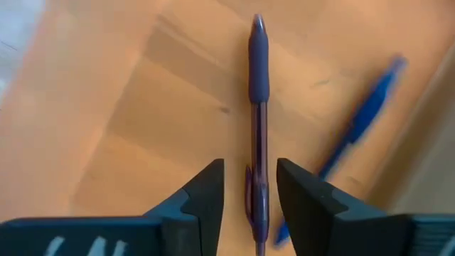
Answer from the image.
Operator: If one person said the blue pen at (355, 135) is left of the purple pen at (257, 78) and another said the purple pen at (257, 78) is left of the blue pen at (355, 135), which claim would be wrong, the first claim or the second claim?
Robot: the first claim
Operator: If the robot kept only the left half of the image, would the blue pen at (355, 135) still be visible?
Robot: no
